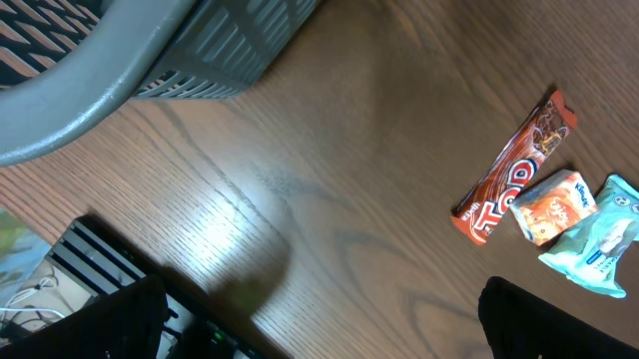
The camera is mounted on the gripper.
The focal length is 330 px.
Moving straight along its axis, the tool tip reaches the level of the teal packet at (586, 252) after 20 centimeters.
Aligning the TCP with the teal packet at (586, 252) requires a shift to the right.
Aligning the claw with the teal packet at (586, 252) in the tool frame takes 28 centimeters to the right and 14 centimeters down.
